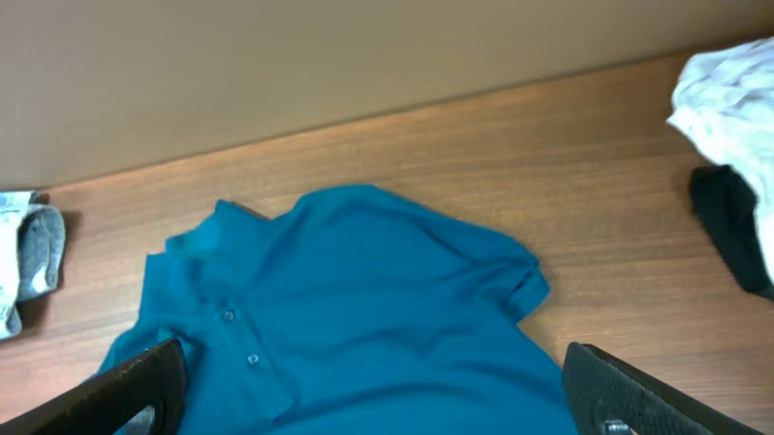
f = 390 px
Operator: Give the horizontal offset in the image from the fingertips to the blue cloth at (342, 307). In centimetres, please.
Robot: left by 4.7
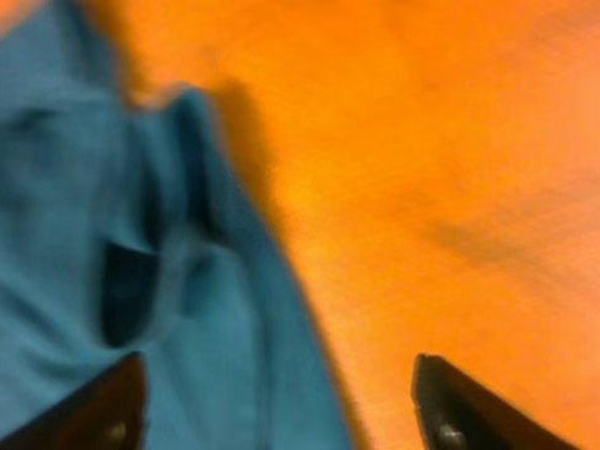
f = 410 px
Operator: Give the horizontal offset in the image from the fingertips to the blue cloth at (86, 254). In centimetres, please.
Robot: left by 10.2
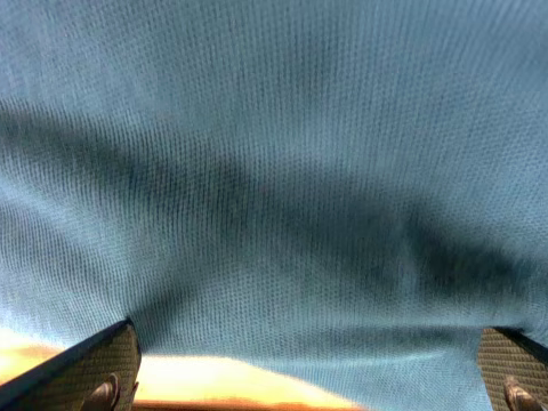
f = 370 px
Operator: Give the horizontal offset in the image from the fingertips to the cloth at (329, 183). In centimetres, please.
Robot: right by 0.3
